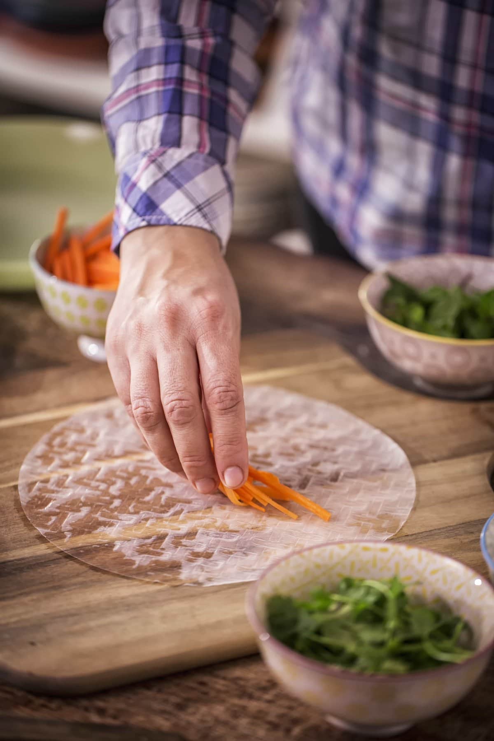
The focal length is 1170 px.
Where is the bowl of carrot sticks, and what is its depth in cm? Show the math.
Location: (77, 279)
Edges: (65, 208), (90, 358)
Size in the image = √((90 - 65)² + (358 - 208)²) = 152 px
Physical size ≈ 11.4 cm
Distance from the camera = focal length × physical size / size in the image = 1170 × 11.4 / 152 = 87.8 cm
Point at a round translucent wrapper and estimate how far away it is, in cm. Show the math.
Location: (200, 528)
Edges: (22, 504), (413, 478)
Size in the image = √((413 - 22)² + (504 - 478)²) = 392 px
Physical size ≈ 24.0 cm
Distance from the camera = focal length × physical size / size in the image = 1170 × 24.0 / 392 = 71.6 cm
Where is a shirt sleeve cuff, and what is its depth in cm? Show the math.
Location: (173, 193)
Edges: (117, 192), (231, 193)
Size in the image = √((231 - 117)² + (193 - 192)²) = 114 px
Physical size ≈ 7.5 cm
Distance from the camera = focal length × physical size / size in the image = 1170 × 7.5 / 114 = 77.0 cm
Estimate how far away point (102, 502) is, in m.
0.71
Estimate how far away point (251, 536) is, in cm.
68.5
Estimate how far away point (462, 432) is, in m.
0.79
